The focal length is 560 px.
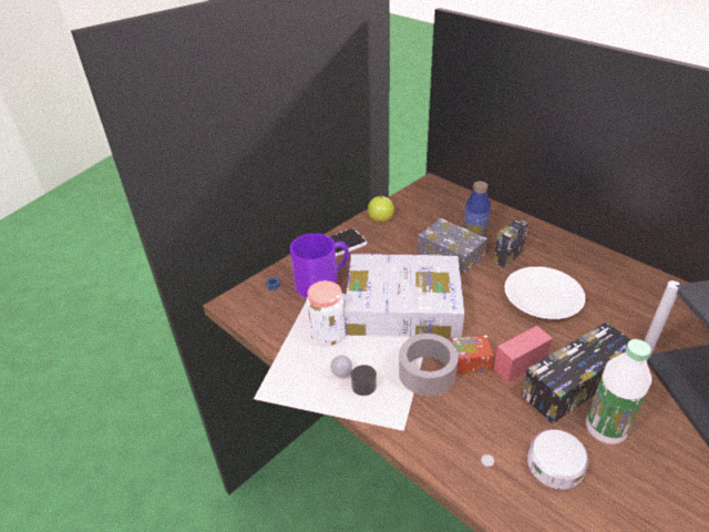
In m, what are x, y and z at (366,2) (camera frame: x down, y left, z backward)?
(-0.636, -0.030, -1.345)

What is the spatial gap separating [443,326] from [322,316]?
0.23 metres

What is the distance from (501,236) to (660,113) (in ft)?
1.26

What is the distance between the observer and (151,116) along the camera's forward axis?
1083mm

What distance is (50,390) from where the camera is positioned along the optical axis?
2195 mm

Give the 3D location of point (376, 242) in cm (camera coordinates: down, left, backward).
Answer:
(-5.6, -5.2, -130.5)

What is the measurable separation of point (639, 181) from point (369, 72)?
2.375 feet

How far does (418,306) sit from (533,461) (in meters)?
0.34

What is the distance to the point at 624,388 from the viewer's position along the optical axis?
784mm

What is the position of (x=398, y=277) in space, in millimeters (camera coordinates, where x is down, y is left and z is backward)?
(23, -88, -1099)

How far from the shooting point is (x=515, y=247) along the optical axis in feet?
3.97

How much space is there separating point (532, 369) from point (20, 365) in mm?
2158

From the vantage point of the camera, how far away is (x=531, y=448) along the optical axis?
2.712 ft

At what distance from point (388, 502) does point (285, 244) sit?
0.91 m

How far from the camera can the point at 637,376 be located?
775 mm

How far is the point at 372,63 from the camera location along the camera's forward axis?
57.12 inches

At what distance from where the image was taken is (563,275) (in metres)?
1.15

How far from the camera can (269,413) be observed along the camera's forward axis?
179.1 centimetres
